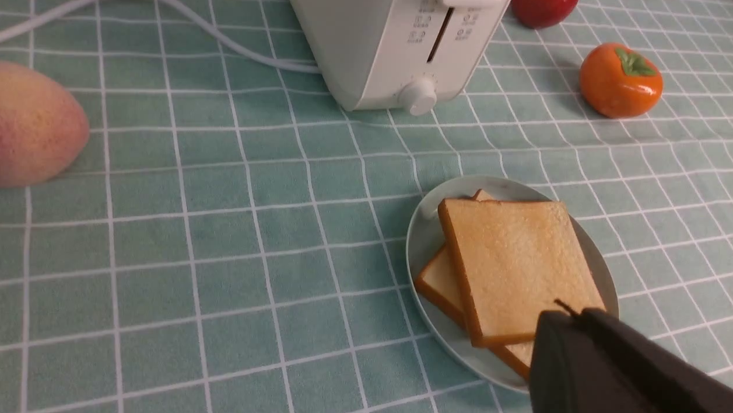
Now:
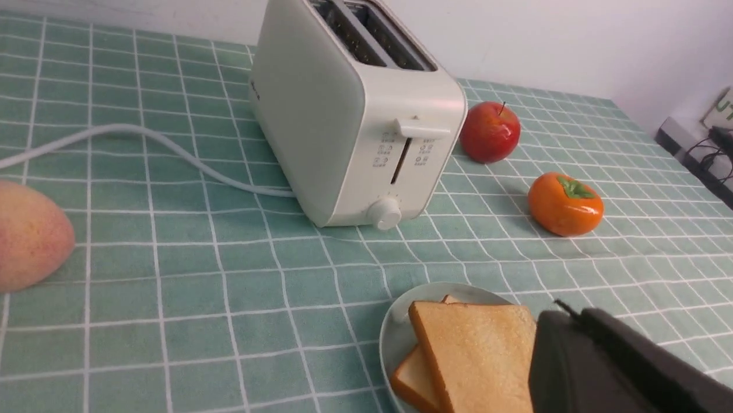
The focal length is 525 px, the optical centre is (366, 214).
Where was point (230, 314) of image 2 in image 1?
[255, 208]
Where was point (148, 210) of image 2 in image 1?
[165, 89]
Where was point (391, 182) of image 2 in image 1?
[427, 60]
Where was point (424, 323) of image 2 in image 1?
[454, 223]
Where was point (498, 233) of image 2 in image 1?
[542, 115]
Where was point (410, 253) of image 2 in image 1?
[443, 140]
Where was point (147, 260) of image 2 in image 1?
[167, 148]
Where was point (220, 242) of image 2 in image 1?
[242, 127]
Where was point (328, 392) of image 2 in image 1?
[353, 291]
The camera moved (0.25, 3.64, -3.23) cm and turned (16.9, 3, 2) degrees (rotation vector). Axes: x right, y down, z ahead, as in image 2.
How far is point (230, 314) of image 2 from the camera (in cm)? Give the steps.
Match in image 1: (255, 208)
Lens distortion: small
Without the rotation = (255, 208) rotated by (-16.9, -3, -2) degrees = (223, 373)
Disparity in y = 373 - 314 = 59 px
Pixels from centre = 373 - 214 = 159 px
Depth = (focal length × move down - pixels from centre × move ahead) / disparity = (525 × 3.64 - 159 × (-3.23)) / 59 = (1911 - (-513.57)) / 59 = 2424.57 / 59 = 41.1 cm
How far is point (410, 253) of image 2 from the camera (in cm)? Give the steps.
Match in image 1: (443, 140)
Lens distortion: small
Without the rotation = (443, 140) rotated by (-16.9, -3, -2) degrees = (415, 294)
Disparity in y = 294 - 253 = 41 px
Pixels from centre = 294 - 214 = 80 px
Depth = (focal length × move down - pixels from centre × move ahead) / disparity = (525 × 3.64 - 80 × (-3.23)) / 41 = (1911 - (-258.4)) / 41 = 2169.4 / 41 = 52.9 cm
